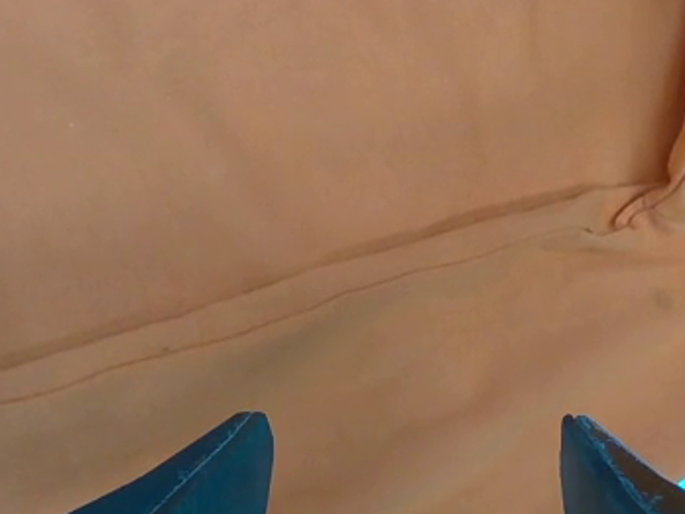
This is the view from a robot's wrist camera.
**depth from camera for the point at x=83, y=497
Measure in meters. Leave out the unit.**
0.213

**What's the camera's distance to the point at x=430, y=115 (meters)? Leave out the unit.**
0.226

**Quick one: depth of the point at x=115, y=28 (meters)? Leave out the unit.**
0.209

